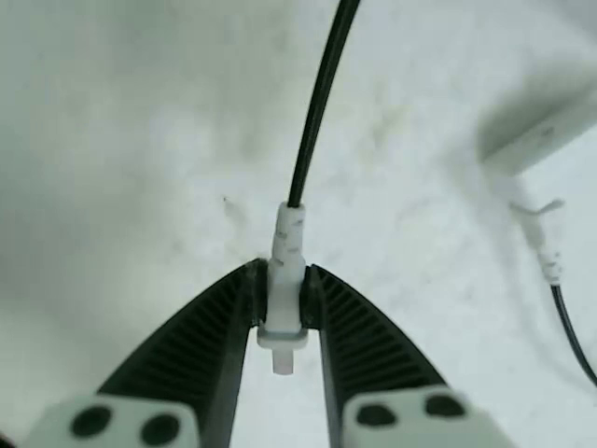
The surface at (x=55, y=60) and the white plug at (x=286, y=245): distance, in metres? Answer: approx. 0.131m
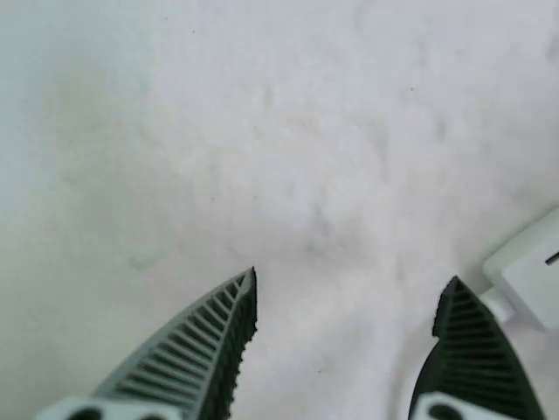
The surface at (x=373, y=44) and the white outlet socket at (x=528, y=276): distance, in metres? Answer: approx. 0.098m
